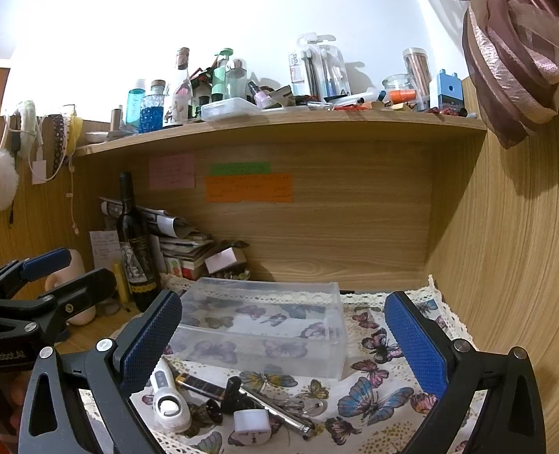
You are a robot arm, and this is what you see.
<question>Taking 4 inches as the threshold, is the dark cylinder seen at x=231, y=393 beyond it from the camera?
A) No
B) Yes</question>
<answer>B) Yes</answer>
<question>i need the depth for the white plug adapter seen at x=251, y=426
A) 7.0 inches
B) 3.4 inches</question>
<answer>A) 7.0 inches</answer>
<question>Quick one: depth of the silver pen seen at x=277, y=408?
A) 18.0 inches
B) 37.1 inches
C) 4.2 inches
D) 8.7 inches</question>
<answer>D) 8.7 inches</answer>
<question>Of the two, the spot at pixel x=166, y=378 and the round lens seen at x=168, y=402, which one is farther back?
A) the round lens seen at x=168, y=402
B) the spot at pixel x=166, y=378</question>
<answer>B) the spot at pixel x=166, y=378</answer>
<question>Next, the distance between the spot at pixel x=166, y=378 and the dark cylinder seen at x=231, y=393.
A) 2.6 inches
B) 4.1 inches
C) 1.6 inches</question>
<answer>B) 4.1 inches</answer>
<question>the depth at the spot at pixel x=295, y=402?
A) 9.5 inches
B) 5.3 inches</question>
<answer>A) 9.5 inches</answer>
